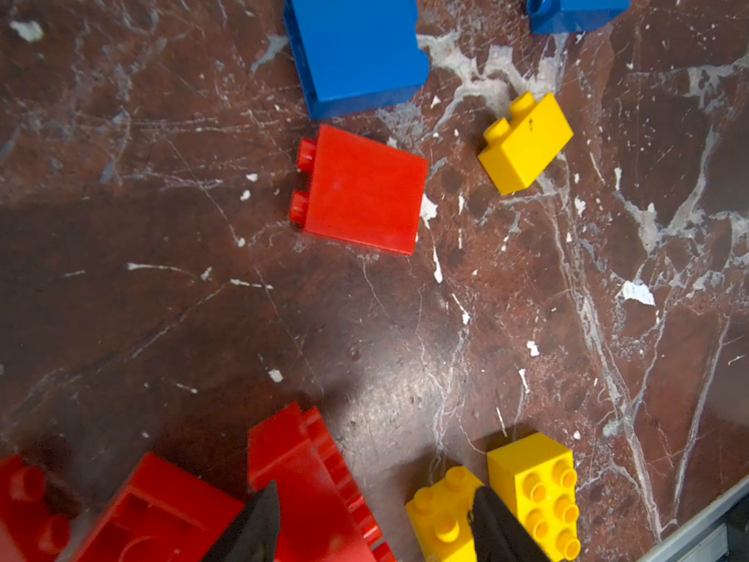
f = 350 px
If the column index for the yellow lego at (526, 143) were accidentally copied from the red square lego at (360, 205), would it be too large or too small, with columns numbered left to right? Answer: too small
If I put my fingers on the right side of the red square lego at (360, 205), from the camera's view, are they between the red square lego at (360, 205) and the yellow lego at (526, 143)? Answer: yes
